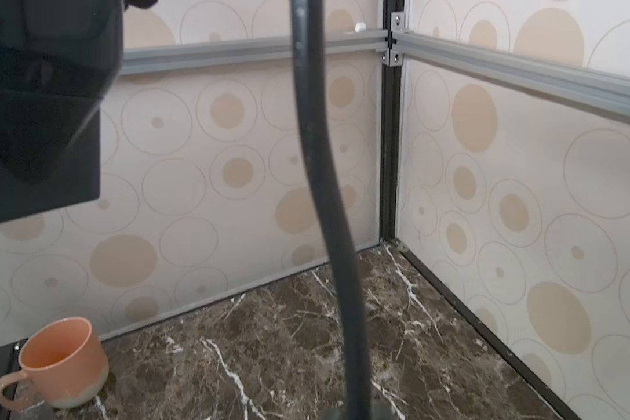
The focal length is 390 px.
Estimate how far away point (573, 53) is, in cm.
46.8
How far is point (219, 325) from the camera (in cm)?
70.6
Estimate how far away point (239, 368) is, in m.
0.631
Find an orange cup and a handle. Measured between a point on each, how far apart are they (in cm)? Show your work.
Orange cup: pixel (65, 366), depth ≈ 53.5 cm
Handle: pixel (15, 405), depth ≈ 53.6 cm
Gap in the image plane ≈ 8.6 cm
Depth gap = 53.6 − 53.5 = 0.1 cm
Straight-line distance = √(gap in the image plane² + depth gap²) = √(8.6² + 0.1²) = 8.6 cm
